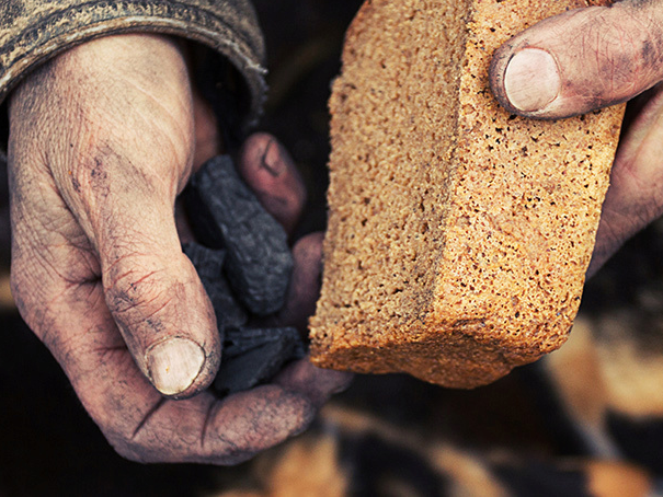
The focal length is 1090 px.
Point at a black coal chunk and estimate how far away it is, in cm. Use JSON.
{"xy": [240, 235], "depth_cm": 31.7}
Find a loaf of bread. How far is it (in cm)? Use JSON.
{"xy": [455, 174], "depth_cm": 27.5}
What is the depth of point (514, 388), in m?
0.417
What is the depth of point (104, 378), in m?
0.286
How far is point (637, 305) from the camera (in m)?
0.395
